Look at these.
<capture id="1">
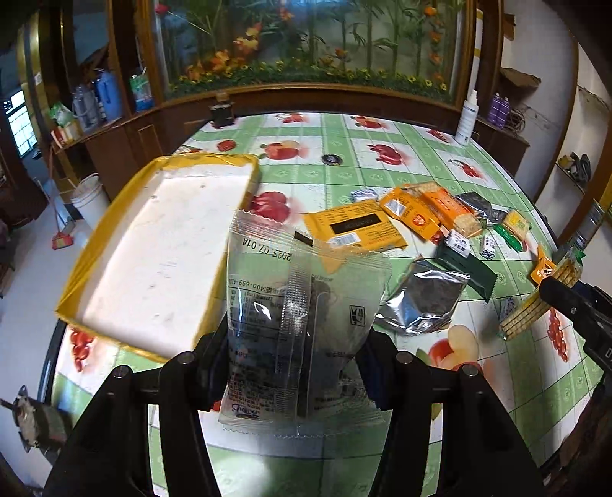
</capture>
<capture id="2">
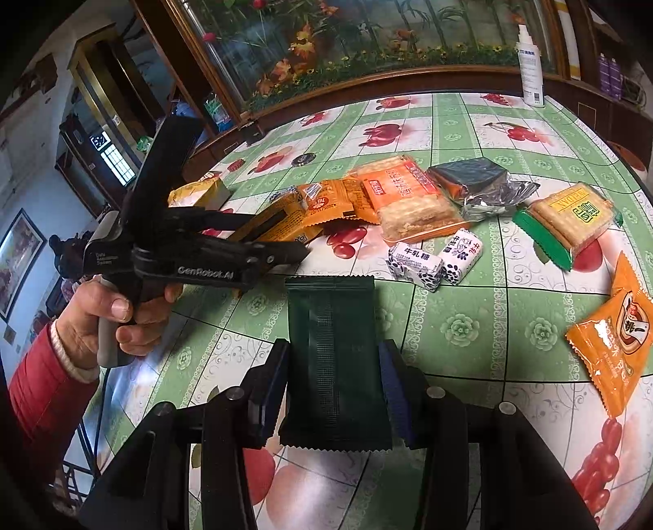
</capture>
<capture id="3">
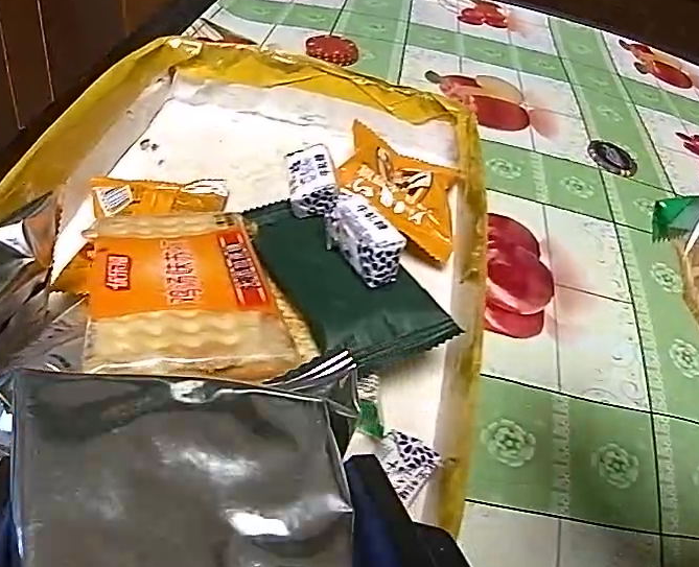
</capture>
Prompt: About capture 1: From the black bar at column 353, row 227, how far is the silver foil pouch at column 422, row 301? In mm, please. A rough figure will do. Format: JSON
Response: {"value_mm": 107}

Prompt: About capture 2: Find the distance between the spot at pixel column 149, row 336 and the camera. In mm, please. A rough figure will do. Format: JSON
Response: {"value_mm": 161}

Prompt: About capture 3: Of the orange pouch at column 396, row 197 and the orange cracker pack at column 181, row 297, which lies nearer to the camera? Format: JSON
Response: {"value": "orange cracker pack"}

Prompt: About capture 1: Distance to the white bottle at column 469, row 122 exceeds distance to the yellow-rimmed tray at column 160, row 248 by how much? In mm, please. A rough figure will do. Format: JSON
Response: {"value_mm": 180}

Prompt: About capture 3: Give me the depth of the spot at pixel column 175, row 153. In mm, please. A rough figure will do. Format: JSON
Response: {"value_mm": 330}

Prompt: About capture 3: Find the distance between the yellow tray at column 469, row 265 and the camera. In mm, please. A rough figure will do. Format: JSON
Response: {"value_mm": 262}

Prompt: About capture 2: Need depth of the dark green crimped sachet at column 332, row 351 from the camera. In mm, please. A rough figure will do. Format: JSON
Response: {"value_mm": 117}

